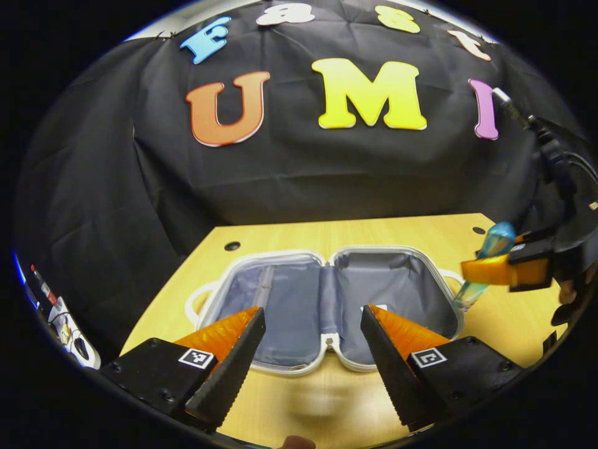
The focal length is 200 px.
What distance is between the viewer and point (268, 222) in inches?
26.87

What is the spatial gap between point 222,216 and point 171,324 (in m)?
0.474

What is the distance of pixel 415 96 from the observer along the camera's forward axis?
398 millimetres

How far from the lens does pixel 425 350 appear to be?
0.058 m

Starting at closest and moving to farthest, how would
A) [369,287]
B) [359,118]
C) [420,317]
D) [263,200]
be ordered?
[420,317]
[369,287]
[359,118]
[263,200]

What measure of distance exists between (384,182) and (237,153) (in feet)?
1.573

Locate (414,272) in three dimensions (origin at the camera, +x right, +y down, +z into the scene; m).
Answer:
(0.244, 0.118, 0.357)

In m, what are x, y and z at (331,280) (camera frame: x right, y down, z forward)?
(0.054, 0.107, 0.316)

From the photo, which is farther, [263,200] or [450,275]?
[263,200]

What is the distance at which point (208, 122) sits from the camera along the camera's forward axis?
532 millimetres

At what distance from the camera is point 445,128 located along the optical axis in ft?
1.401

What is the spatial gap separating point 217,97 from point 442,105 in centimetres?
73.0

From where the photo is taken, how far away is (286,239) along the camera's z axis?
595 millimetres

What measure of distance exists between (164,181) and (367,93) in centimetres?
78.2

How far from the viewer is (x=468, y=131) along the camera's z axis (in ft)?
1.349

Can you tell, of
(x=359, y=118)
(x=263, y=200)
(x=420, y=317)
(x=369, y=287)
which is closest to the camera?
(x=420, y=317)

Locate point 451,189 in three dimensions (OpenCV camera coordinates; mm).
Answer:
(540, -147, 538)

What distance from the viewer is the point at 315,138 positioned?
0.527 metres

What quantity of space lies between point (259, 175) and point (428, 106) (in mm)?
597

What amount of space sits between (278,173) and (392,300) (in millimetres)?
501

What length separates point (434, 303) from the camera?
0.260m

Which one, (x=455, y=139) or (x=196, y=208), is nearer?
(x=455, y=139)

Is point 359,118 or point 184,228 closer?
point 359,118
